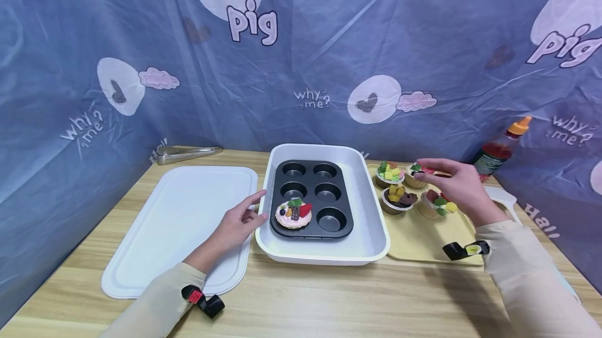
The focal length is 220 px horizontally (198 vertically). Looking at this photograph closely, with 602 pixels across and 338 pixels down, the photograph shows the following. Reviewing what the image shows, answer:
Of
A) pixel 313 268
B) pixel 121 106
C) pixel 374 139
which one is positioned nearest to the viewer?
pixel 313 268

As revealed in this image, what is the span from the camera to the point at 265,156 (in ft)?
2.210

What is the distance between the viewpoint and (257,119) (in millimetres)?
590

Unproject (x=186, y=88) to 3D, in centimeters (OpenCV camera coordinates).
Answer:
(-26.6, -21.9, 52.9)

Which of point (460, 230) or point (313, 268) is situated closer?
point (313, 268)

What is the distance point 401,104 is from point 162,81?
57.6cm

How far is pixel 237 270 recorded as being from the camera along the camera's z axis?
0.404 meters

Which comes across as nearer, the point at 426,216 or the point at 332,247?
the point at 332,247

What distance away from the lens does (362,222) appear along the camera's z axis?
49.6cm

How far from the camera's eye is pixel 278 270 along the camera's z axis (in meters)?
0.415

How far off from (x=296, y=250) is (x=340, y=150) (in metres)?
0.327

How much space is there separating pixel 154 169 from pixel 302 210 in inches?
17.41

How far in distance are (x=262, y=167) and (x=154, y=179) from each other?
281 millimetres

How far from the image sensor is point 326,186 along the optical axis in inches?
21.54

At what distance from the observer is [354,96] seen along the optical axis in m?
0.504

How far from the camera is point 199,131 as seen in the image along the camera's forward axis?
2.080 feet

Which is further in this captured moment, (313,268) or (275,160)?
(275,160)

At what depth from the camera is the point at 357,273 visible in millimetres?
418

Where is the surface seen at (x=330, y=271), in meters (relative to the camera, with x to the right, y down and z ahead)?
(0.065, 0.219, 0.420)

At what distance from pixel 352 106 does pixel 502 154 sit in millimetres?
403

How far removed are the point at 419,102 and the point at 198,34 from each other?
1.686ft

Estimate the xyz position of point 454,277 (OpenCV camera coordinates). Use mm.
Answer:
(306, 233, 421)

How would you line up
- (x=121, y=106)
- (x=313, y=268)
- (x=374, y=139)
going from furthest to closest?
(x=374, y=139)
(x=121, y=106)
(x=313, y=268)
